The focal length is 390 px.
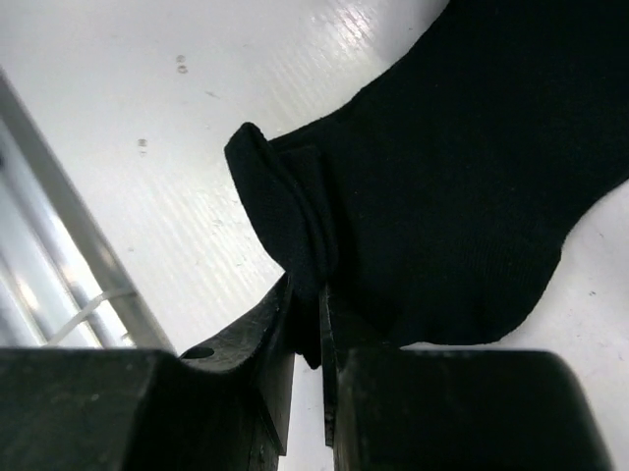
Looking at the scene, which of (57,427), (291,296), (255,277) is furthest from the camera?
(255,277)

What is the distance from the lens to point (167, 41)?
0.581 ft

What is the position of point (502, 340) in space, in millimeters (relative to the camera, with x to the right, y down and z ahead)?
(66, 39, 140)

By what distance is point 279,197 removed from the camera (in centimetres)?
14.1

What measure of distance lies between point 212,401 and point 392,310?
100 mm

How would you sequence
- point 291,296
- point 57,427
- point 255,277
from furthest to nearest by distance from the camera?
point 255,277 > point 291,296 > point 57,427

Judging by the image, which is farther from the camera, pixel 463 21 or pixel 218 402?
pixel 463 21

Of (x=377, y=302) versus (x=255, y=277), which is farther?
(x=255, y=277)

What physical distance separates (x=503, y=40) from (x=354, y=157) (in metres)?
0.06

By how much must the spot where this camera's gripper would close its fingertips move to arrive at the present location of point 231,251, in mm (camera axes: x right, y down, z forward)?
(-35, -11, 21)

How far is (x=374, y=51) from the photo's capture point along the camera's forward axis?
0.15 m

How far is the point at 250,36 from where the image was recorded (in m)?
0.17

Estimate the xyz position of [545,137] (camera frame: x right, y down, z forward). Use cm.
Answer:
(7.5, -3.2, 12.8)

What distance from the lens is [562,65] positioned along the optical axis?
127 mm

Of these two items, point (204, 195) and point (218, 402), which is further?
point (204, 195)

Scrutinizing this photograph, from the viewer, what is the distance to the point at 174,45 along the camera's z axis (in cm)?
17.6

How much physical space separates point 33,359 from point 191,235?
0.476 ft

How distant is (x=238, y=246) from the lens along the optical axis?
16.9 centimetres

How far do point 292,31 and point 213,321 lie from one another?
0.425 feet

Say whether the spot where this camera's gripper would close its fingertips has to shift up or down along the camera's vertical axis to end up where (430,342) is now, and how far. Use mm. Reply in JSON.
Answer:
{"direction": "down", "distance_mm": 22}

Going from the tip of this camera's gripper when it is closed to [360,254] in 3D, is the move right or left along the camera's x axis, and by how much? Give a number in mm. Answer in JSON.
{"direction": "right", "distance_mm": 19}

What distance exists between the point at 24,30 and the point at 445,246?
0.24 meters

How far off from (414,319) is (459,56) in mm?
95

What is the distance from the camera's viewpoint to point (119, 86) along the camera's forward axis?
185 millimetres

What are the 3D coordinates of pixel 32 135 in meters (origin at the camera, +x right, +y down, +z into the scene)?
(-0.152, -0.051, 0.200)

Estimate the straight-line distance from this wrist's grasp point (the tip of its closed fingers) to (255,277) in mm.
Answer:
30

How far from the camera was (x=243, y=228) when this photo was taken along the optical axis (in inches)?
6.61
